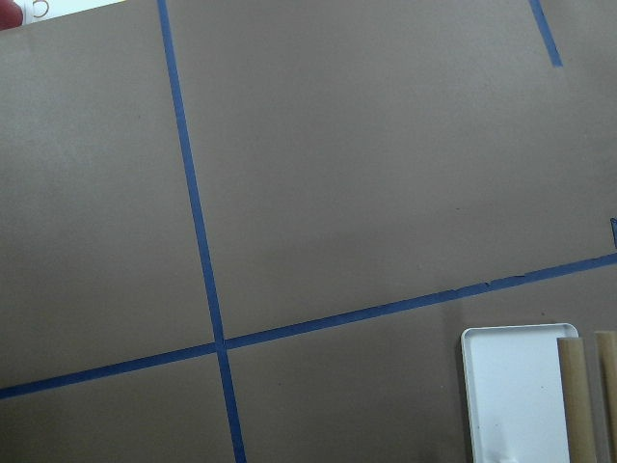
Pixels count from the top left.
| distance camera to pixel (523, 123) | 463 millimetres |
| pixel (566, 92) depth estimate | 466 millimetres |
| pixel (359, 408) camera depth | 422 millimetres |
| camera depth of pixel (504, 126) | 463 millimetres |
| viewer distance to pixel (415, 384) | 423 millimetres |
